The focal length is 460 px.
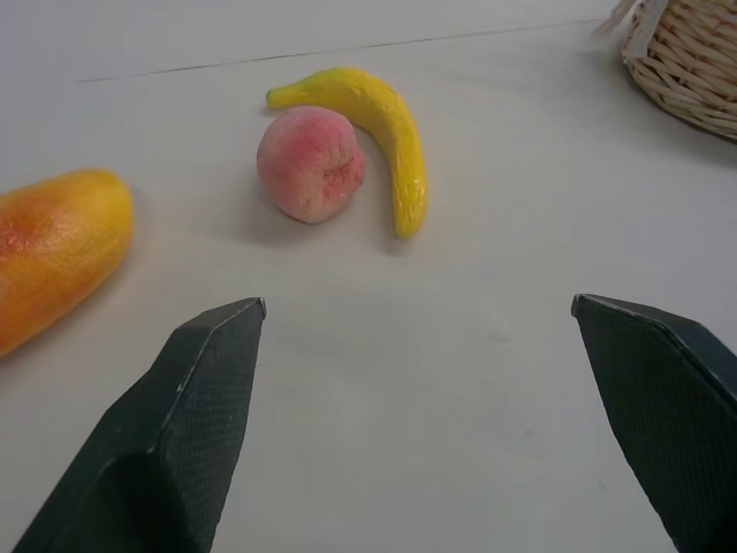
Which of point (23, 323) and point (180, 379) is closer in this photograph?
point (180, 379)

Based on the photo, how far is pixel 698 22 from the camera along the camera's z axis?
306mm

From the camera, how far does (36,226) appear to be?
0.179 metres

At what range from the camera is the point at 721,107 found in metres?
0.314

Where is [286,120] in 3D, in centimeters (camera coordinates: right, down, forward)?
(-4.0, -7.8, 22.3)

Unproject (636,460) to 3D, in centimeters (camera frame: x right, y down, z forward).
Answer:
(4.7, 3.2, 7.8)

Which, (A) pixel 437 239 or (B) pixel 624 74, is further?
(B) pixel 624 74

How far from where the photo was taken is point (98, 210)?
0.199 m

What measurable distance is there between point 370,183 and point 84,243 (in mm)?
142

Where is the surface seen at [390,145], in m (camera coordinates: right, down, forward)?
(0.013, -0.076, 0.260)

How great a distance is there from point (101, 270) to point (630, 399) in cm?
19.9

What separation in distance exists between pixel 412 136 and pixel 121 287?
17.0cm

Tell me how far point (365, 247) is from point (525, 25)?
315 mm

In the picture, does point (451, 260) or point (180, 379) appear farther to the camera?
point (451, 260)

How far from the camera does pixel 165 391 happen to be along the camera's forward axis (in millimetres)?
62

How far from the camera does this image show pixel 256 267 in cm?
21.6

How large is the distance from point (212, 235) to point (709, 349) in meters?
0.204

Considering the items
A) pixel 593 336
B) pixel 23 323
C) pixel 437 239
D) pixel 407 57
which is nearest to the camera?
pixel 593 336

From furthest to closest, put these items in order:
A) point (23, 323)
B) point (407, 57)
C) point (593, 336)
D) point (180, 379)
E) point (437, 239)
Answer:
point (407, 57) → point (437, 239) → point (23, 323) → point (593, 336) → point (180, 379)

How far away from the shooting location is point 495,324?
211 mm

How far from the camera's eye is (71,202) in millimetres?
193

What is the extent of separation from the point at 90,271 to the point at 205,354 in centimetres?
15.1

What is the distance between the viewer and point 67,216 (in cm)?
18.8
